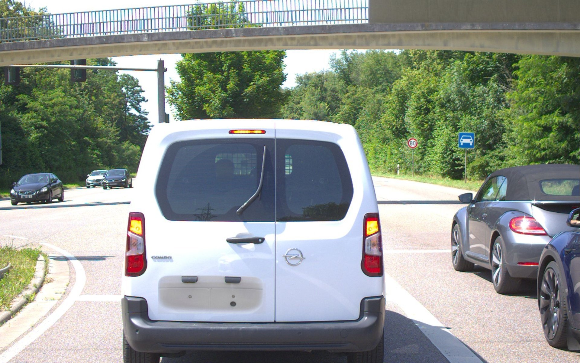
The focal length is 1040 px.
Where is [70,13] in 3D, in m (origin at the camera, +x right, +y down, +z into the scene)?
(-8.26, -6.21, 39.38)

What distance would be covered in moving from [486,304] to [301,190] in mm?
4986

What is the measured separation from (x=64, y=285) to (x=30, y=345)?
13.5 ft

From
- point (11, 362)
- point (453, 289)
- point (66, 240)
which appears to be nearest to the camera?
point (11, 362)

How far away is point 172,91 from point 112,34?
4077 mm

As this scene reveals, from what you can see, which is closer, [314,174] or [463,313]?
[314,174]

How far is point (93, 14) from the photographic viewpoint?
129ft

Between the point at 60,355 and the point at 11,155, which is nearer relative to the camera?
the point at 60,355

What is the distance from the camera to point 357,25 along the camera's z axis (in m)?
36.1

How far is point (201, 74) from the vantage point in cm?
4955

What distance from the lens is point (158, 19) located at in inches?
1505

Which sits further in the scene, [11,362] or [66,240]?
[66,240]

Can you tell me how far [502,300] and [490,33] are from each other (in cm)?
2558

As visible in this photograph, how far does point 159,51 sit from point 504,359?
1310 inches

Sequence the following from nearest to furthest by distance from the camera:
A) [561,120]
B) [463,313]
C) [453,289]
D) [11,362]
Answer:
1. [11,362]
2. [463,313]
3. [453,289]
4. [561,120]

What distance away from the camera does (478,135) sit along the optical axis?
55.8 metres

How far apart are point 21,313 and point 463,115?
5087 centimetres

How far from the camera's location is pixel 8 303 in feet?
34.1

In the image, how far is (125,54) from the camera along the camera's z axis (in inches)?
1605

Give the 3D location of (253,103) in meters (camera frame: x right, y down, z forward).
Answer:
(-1.61, -3.42, 48.23)

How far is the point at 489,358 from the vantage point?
26.2ft

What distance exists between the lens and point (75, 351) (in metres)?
8.33

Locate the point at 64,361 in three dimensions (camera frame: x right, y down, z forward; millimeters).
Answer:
(-1703, 1390, 7878)
